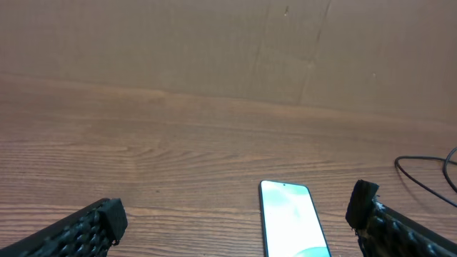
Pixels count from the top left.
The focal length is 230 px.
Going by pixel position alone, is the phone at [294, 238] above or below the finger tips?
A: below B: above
A
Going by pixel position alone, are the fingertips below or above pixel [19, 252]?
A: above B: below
A
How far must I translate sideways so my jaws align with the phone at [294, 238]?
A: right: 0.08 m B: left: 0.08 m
A
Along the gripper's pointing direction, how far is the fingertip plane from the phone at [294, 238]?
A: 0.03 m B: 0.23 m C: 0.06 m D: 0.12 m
D
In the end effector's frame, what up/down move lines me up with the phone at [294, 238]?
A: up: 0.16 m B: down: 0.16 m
B
